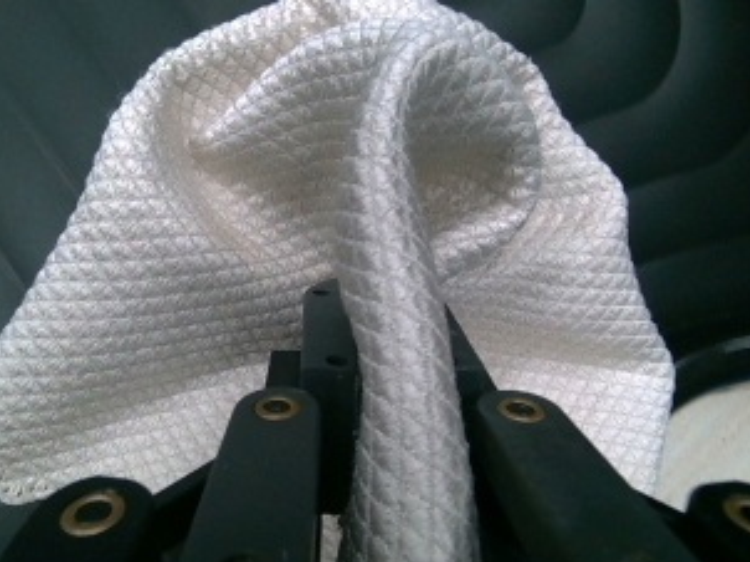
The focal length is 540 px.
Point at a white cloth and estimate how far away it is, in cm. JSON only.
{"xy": [319, 210], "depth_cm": 13.9}
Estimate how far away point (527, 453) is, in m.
0.065
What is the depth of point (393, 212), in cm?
9.0
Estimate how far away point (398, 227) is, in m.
0.090
